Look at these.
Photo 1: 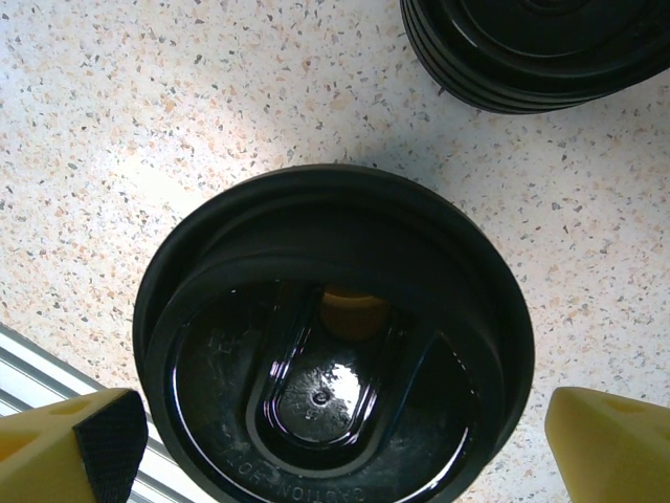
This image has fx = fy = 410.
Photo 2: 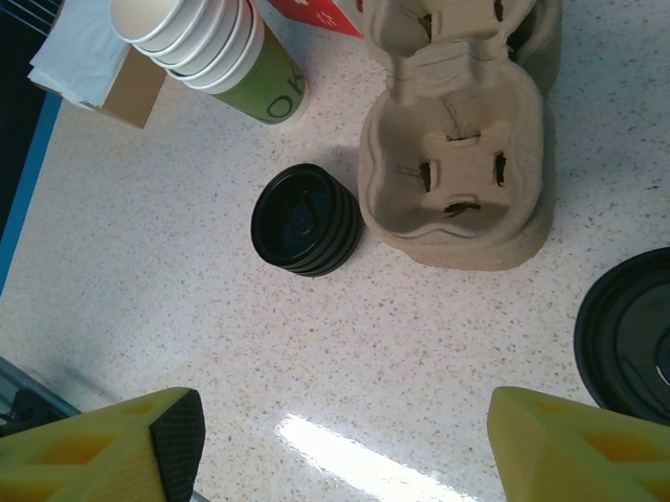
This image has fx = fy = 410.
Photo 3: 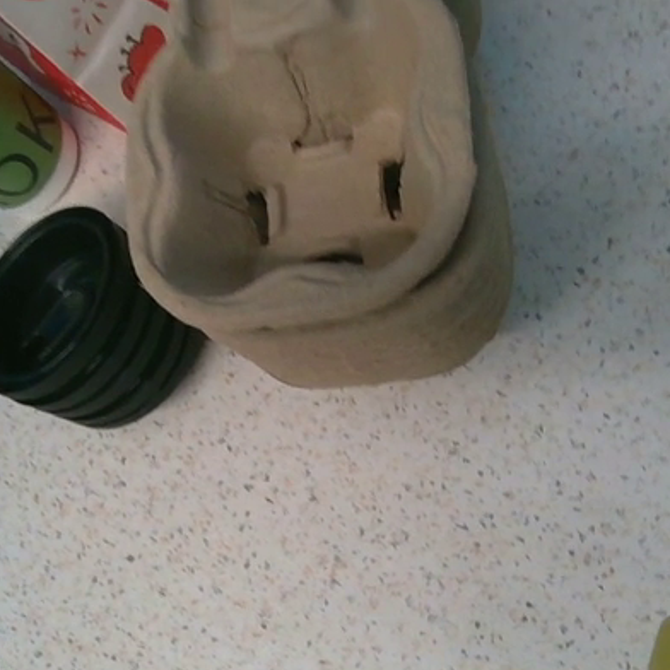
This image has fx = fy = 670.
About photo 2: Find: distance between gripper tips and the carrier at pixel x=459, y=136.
0.219 meters
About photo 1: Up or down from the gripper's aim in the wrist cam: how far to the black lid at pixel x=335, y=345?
Up 0.023 meters
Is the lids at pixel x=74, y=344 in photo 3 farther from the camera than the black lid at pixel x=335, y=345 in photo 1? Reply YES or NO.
YES
